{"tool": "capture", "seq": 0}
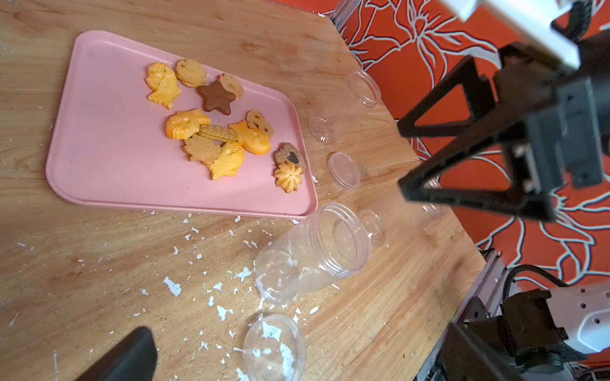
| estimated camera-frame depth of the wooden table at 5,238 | 22.7 cm. |
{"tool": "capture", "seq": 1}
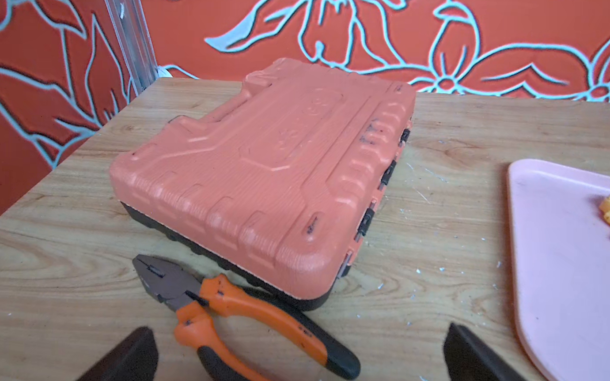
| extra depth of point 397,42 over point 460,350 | 35.8 cm. |
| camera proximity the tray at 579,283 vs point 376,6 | The tray at 579,283. |
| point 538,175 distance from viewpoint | 31.2 cm. |
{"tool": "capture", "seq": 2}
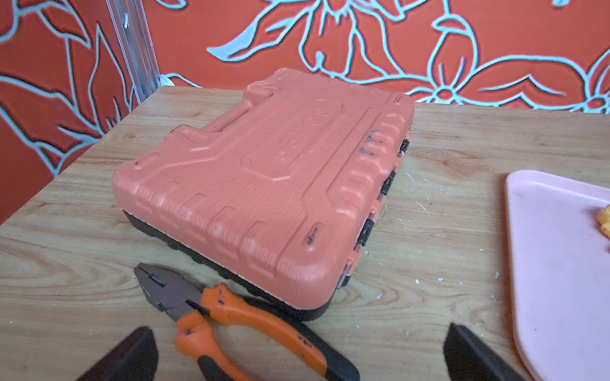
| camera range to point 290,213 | 20.0 cm. |
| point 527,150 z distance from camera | 37.4 cm. |
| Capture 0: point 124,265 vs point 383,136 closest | Point 124,265. |
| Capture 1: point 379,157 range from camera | 23.7 cm. |
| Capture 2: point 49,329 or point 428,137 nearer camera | Point 49,329. |
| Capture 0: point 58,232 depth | 24.9 cm. |
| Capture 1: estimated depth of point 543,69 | 45.9 cm. |
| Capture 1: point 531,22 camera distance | 42.0 cm. |
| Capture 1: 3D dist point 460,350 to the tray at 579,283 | 20.3 cm. |
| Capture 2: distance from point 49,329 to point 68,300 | 2.0 cm. |
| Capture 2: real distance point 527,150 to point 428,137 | 11.7 cm. |
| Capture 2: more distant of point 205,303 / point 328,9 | Point 328,9. |
